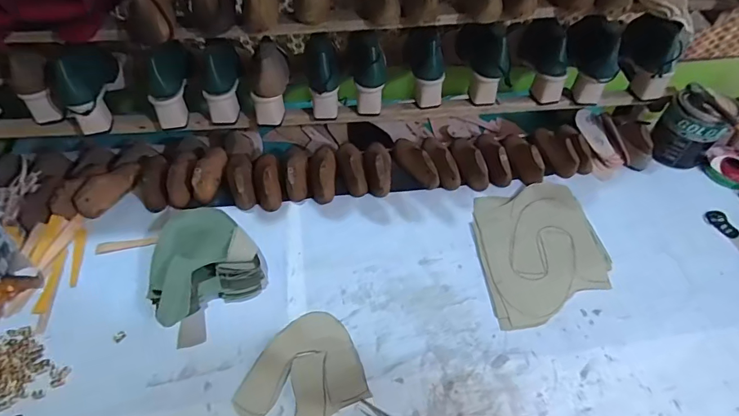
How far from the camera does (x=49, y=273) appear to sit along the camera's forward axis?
0.731 metres

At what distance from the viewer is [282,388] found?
621mm

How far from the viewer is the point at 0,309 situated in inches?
27.19

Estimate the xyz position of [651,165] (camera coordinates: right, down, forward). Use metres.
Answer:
(0.566, -0.085, 0.855)

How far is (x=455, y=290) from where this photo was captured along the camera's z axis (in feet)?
2.351

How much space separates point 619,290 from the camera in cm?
71.3

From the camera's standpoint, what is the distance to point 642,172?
85.0 cm

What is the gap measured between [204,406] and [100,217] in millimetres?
421

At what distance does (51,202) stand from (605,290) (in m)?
0.980

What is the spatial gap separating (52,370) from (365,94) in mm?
666

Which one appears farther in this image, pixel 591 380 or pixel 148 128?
pixel 148 128

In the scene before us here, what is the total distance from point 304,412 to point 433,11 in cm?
61.8

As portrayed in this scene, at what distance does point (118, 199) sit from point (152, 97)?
0.720ft

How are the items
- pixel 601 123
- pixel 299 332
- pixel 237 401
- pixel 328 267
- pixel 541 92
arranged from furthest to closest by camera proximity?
pixel 601 123, pixel 541 92, pixel 328 267, pixel 299 332, pixel 237 401

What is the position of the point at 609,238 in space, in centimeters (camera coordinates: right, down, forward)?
(43.4, 5.5, 77.3)

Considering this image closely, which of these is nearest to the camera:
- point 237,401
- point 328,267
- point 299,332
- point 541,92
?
point 237,401

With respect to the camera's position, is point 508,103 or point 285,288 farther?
point 508,103

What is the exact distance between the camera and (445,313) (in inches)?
27.32

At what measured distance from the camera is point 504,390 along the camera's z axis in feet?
2.033

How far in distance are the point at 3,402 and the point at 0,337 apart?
0.106 m

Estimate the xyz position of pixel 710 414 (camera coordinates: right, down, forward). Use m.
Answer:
(0.479, 0.290, 0.599)

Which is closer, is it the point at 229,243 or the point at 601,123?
the point at 229,243

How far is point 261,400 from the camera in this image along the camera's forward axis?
0.611 m
